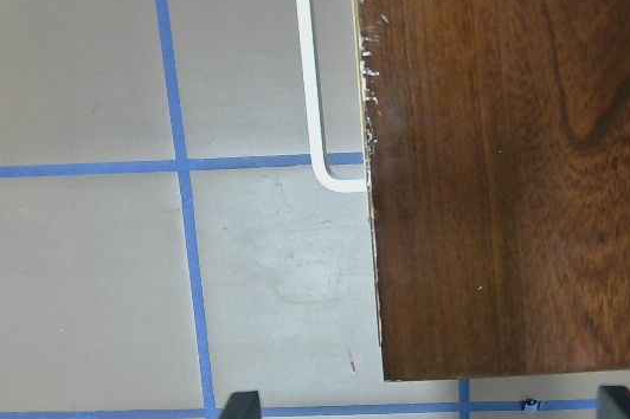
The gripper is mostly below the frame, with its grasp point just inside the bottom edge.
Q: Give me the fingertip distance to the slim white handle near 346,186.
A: Roughly 0.179 metres.
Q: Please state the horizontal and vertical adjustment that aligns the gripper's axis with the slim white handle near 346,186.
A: Left by 0.035 metres and up by 0.049 metres.
